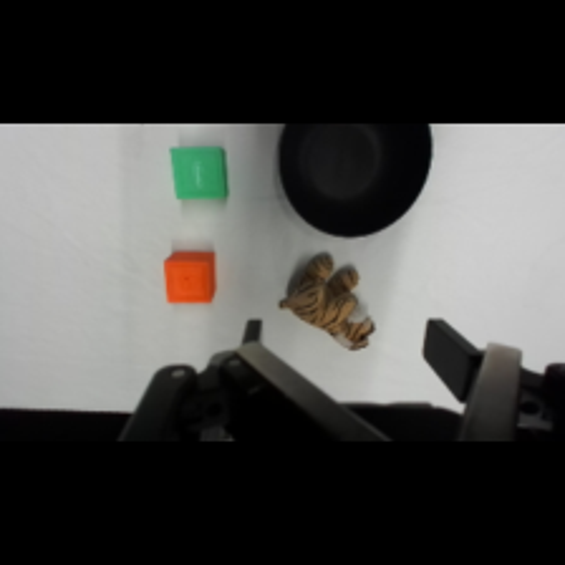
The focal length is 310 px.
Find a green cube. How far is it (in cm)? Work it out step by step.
Position in the image: (200, 172)
Edge pixels: (175, 172), (225, 172)
Span in the image = 225 − 175 = 50 px
True span ≈ 5.6 cm
Distance from the camera = focal length × true span ÷ span in the image = 310 × 5.6 ÷ 50 = 34.7 cm
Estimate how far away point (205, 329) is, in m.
0.460
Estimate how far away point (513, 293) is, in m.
0.483
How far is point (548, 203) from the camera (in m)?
0.443
